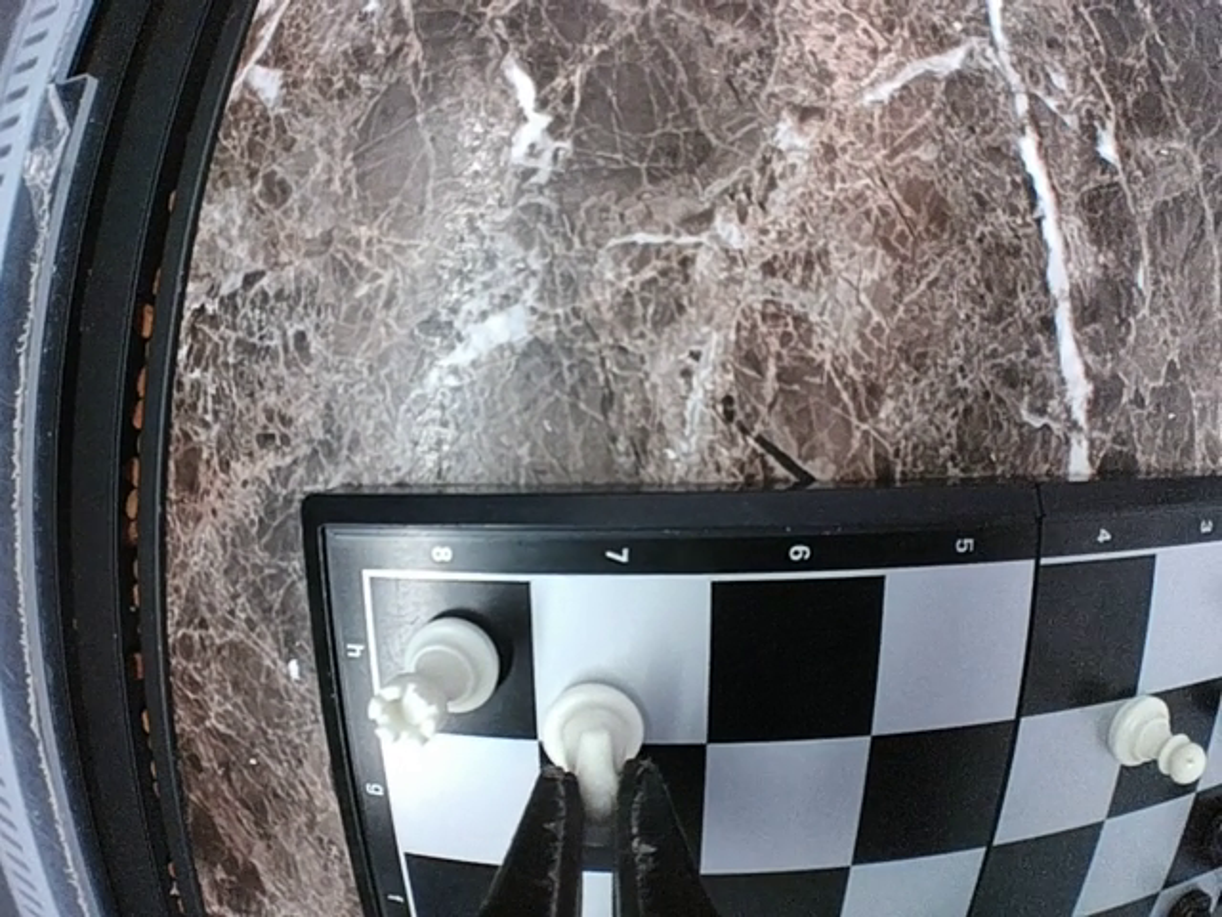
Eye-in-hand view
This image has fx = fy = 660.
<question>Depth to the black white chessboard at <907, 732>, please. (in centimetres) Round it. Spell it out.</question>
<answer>eleven centimetres</answer>
